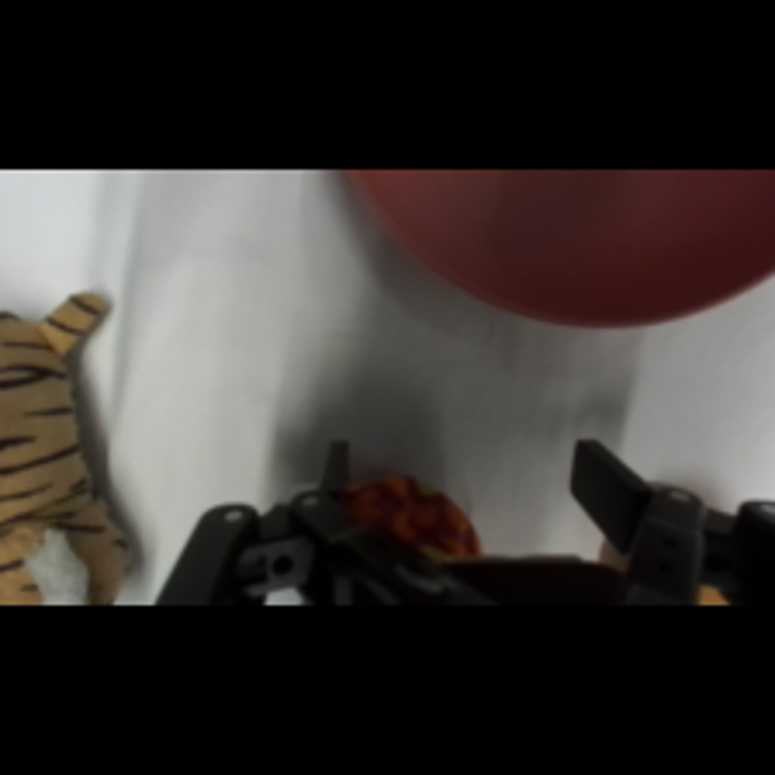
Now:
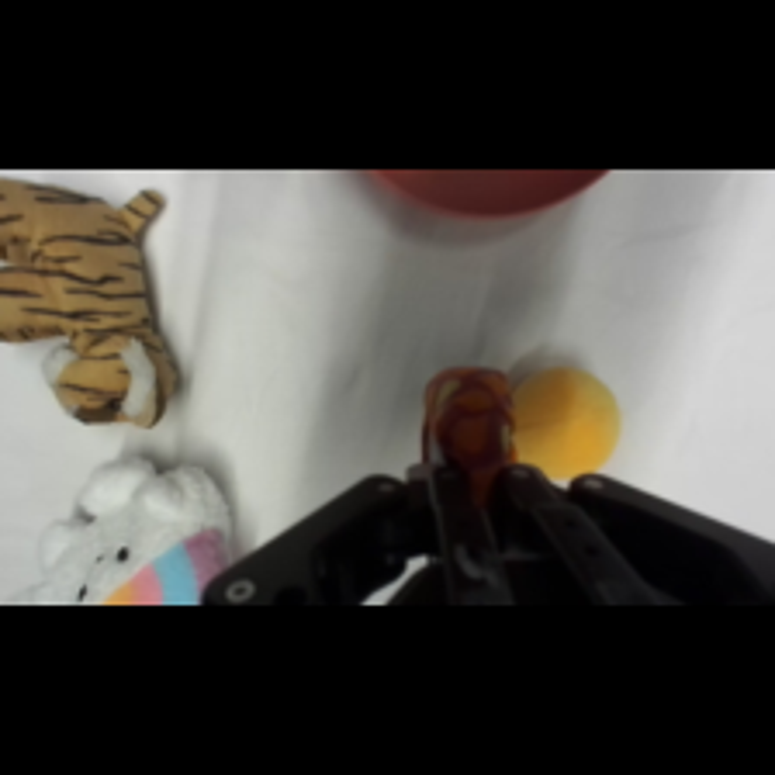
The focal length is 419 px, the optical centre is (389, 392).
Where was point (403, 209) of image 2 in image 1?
[454, 296]
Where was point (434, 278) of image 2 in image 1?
[502, 388]
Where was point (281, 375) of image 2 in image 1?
hidden
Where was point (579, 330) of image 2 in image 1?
[714, 446]
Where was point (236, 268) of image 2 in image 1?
[217, 392]
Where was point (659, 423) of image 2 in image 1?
out of view
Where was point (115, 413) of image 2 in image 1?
out of view
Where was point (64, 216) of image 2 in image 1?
out of view
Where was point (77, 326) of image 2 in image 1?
out of view
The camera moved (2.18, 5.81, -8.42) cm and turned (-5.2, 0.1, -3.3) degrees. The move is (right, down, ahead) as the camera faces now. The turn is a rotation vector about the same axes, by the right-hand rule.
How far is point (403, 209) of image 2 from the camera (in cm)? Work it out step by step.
In image 1: (454, 296)
Lens distortion: small
Corrected for the turn = (454, 296) rotated by (5.2, -0.1, 3.3) degrees = (462, 259)
Disparity in x = 462 - 403 = 59 px
Pixels from centre = 462 - 389 = 73 px
Depth = (focal length * move right - pixels from centre * move ahead) / disparity = (419 * 2.18 - 73 * (-8.42)) / 59 = (913.42 - (-614.66)) / 59 = 1528.08 / 59 = 25.9 cm
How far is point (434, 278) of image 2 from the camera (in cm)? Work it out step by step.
In image 1: (502, 388)
Lens distortion: small
Corrected for the turn = (502, 388) rotated by (5.2, -0.1, 3.3) degrees = (503, 356)
Disparity in y = 356 - 278 = 78 px
Pixels from centre = 356 - 392 = -36 px
Depth = (focal length * move down - pixels from centre * move ahead) / disparity = (419 * 5.81 - (-36) * (-8.42)) / 78 = (2434.39 - 303.12) / 78 = 2131.27 / 78 = 27.3 cm
